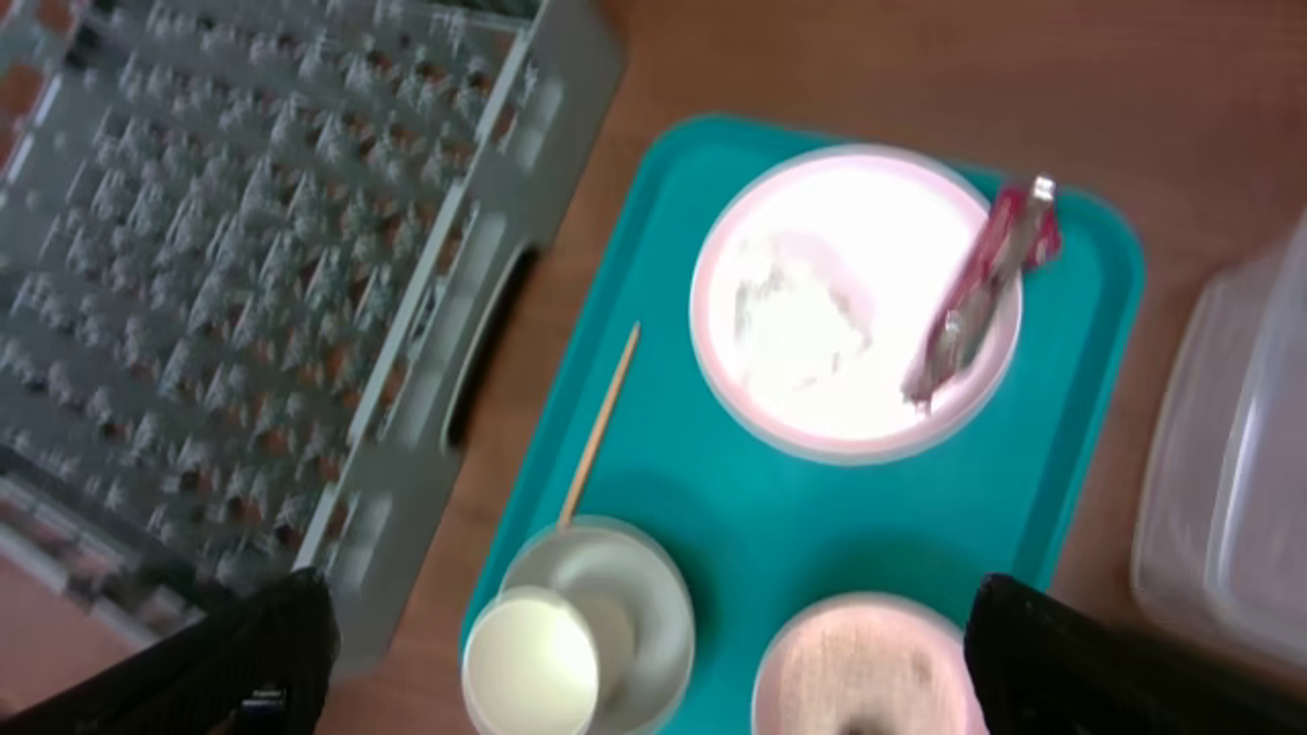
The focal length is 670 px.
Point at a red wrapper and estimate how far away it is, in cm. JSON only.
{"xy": [981, 286], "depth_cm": 34.5}
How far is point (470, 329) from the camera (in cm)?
42.9
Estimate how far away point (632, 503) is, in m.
0.423
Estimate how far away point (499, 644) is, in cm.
33.9
